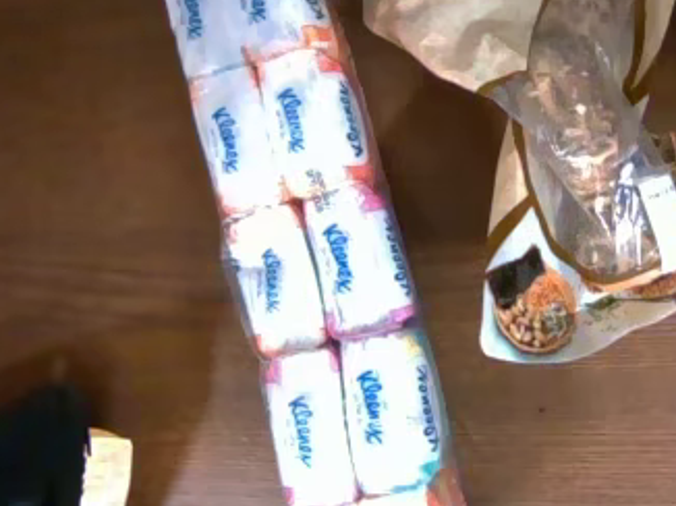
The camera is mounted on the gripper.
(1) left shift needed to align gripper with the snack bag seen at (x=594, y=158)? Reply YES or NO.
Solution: NO
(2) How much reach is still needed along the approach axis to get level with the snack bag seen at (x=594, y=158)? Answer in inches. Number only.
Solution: 5.8
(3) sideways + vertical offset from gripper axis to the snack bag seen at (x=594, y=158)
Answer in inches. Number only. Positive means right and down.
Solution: 2.6, 1.0
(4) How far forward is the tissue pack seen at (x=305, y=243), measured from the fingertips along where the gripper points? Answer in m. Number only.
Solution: 0.141
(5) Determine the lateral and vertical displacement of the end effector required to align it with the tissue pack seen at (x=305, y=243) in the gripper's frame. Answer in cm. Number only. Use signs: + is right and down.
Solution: -3.7, 5.8
